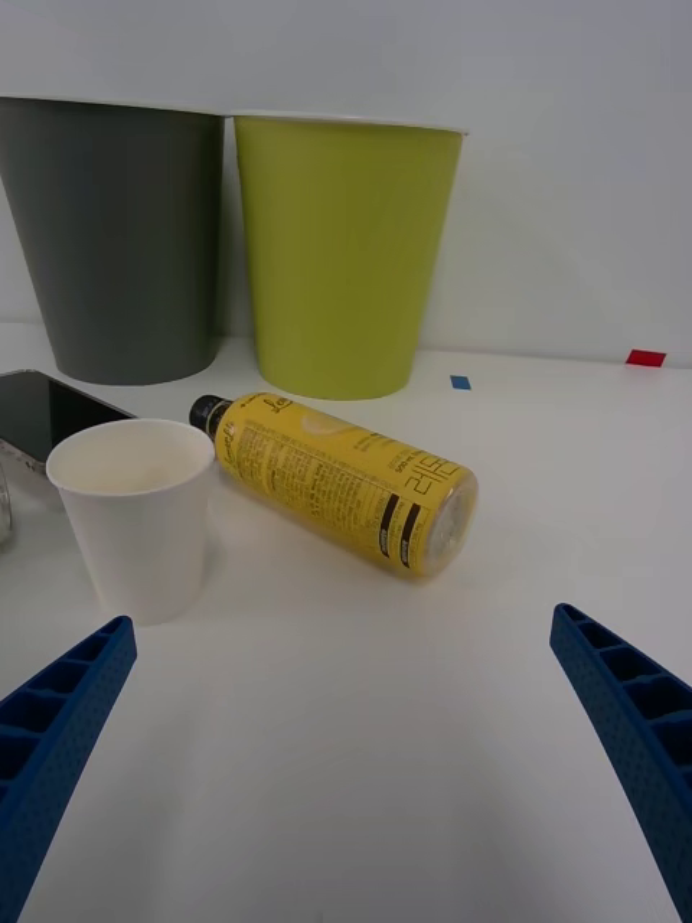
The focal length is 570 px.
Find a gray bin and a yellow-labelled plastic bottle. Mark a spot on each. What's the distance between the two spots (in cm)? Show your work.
Gray bin: at (118, 238), depth: about 45.8 cm
Yellow-labelled plastic bottle: at (410, 511), depth: about 29.0 cm
Offset in the image plane: about 30.1 cm
Depth offset = 45.8 - 29.0 = 16.8 cm
Straight-line distance = sqrt(offset in the image plane^2 + depth offset^2) = sqrt(30.1^2 + 16.8^2) = 34.5 cm
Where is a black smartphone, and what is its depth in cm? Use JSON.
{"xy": [32, 414], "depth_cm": 38.7}
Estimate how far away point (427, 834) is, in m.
0.200
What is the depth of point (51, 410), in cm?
39.3
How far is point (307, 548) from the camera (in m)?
0.337
